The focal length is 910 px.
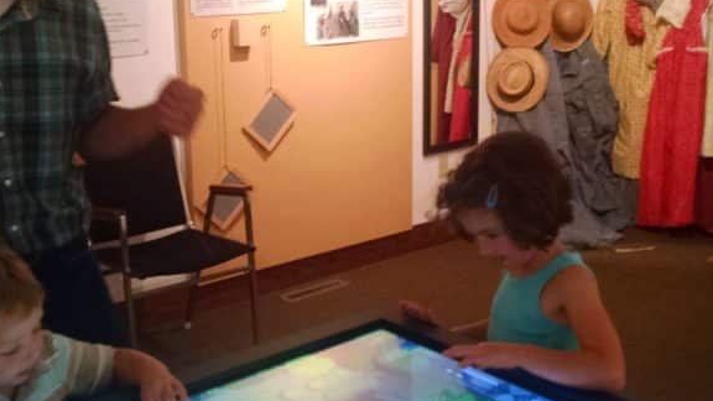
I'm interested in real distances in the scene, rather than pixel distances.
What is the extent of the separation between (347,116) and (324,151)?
202 mm

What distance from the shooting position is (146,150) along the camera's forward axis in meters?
3.44

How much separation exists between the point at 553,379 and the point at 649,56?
3.78 metres

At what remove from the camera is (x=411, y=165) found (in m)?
4.60

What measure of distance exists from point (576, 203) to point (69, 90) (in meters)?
3.76

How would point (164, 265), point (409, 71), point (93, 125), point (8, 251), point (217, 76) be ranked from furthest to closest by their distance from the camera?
point (409, 71) > point (217, 76) > point (164, 265) > point (93, 125) > point (8, 251)

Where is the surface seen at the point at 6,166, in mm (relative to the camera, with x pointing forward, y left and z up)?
(1537, 595, 58)

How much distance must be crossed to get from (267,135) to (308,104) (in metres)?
0.26

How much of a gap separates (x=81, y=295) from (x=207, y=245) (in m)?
1.64

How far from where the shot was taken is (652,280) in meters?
4.28

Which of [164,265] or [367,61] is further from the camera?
[367,61]

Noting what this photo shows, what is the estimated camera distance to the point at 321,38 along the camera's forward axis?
4.09 metres

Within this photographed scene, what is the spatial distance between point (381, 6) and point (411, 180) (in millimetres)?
901

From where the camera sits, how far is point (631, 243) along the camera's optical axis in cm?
487

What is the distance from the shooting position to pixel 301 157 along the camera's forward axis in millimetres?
4115

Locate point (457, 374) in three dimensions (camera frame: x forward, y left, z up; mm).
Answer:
(1512, -166, -285)

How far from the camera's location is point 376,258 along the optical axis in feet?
15.0

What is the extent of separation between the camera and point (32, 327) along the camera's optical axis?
1.31 m

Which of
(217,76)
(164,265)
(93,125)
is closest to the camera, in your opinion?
(93,125)

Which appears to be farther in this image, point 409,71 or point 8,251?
point 409,71

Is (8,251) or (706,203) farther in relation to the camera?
(706,203)

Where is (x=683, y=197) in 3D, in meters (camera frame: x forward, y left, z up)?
(4.79, -1.72, 0.02)

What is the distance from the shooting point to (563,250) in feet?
5.75
